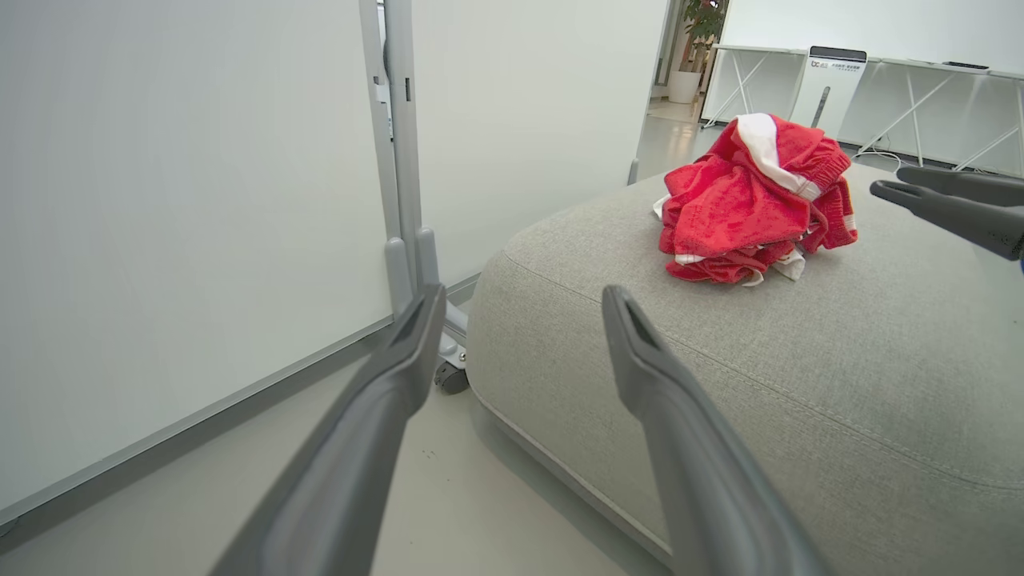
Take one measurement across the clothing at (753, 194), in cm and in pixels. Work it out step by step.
True span ≈ 16.2 cm
Edges: (746, 115), (761, 280)
Span in the image = √((761 - 746)² + (280 - 115)²) = 166 px
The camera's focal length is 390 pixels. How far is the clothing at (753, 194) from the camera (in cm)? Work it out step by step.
Distance = focal length × true span / span in the image = 390 × 16.2 / 166 = 38.1 cm
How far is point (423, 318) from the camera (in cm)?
9.3
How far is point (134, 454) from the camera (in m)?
0.493
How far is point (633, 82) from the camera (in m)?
1.169
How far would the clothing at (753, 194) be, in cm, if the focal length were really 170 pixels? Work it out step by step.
Distance = focal length × true span / span in the image = 170 × 16.2 / 166 = 16.6 cm
